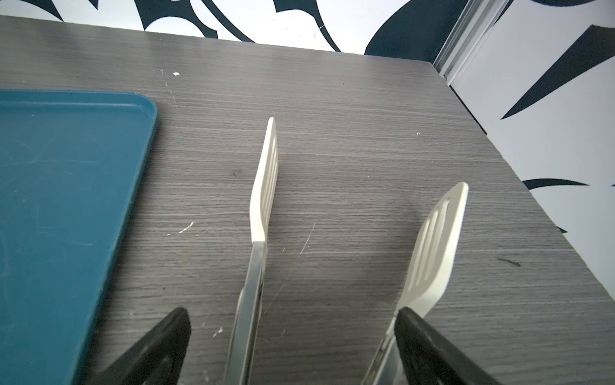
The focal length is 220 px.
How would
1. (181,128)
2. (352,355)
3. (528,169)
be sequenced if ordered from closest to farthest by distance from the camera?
(352,355)
(181,128)
(528,169)

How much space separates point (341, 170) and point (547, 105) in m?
0.284

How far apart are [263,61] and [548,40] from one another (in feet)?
1.190

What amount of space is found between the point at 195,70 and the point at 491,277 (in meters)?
0.373

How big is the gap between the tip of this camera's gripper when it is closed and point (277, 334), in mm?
47

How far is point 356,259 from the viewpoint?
0.162 meters

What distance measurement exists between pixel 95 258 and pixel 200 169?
9.1cm

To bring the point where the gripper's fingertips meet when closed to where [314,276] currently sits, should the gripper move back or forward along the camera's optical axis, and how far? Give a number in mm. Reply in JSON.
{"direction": "forward", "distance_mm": 57}

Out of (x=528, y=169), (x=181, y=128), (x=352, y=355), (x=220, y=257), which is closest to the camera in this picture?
(x=352, y=355)

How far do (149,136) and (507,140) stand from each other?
0.448 meters

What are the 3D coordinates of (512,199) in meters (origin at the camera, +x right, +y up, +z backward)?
(0.222, -0.004, -0.219)

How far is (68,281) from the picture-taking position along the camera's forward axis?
12.8 centimetres

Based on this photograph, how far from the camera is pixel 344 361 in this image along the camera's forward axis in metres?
0.126

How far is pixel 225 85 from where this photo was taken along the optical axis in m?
0.271

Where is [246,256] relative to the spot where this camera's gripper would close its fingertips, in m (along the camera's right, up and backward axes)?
(-0.033, 0.009, -0.060)

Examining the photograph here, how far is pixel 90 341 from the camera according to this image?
0.115 meters

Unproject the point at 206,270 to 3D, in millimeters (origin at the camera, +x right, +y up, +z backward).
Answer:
(-59, -48, -146)

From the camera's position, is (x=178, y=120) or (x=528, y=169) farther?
(x=528, y=169)

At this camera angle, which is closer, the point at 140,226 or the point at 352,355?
the point at 352,355

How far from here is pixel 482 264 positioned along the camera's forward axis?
17.3cm

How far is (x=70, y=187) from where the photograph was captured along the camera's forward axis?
0.163 meters

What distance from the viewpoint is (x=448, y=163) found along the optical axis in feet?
0.780

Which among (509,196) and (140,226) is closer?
(140,226)

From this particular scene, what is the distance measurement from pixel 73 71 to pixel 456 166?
0.453 metres

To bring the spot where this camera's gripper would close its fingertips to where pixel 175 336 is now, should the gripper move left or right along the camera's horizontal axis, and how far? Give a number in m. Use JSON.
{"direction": "left", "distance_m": 0.042}

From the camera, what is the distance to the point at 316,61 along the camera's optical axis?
0.339 meters

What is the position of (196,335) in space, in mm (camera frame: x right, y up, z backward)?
(-56, -76, -125)
